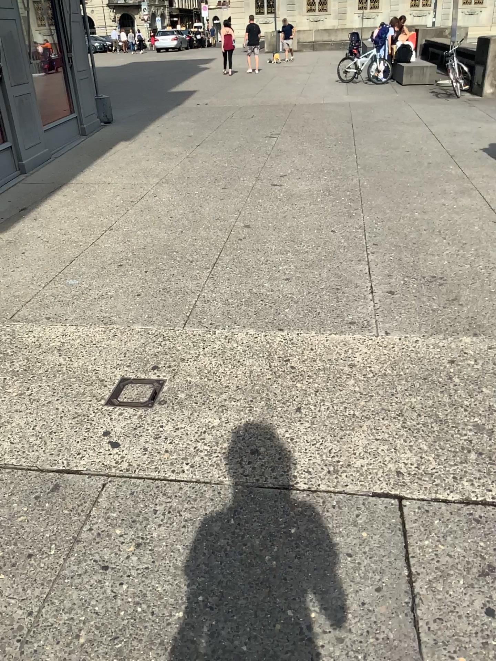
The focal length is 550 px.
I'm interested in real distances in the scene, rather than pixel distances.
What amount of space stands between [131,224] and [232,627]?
395cm

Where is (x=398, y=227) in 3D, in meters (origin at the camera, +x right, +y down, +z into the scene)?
(1.25, -0.79, 4.53)

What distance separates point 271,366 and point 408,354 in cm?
73

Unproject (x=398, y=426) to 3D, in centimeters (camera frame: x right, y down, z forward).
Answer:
(66, 45, 240)

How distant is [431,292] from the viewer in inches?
139

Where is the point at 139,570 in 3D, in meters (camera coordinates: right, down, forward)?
(-0.35, 0.80, 1.78)

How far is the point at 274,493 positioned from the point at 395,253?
255cm

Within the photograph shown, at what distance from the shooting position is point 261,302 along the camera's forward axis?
353cm

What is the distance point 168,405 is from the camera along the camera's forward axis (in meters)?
2.64

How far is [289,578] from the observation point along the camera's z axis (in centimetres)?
173

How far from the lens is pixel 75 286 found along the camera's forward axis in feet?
12.7

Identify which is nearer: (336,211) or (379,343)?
(379,343)

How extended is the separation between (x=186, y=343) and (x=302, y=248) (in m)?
1.53

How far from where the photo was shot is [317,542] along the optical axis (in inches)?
72.8

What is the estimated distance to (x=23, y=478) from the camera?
2191 mm

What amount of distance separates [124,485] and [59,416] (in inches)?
25.0

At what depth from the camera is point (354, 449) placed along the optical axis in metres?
2.28

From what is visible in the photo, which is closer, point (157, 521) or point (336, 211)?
point (157, 521)

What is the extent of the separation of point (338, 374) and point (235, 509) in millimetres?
1030

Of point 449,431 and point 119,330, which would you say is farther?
point 119,330

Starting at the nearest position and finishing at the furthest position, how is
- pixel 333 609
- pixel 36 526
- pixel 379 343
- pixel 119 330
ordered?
pixel 333 609
pixel 36 526
pixel 379 343
pixel 119 330

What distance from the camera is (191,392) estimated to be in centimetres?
272

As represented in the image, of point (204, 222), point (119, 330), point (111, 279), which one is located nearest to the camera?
point (119, 330)
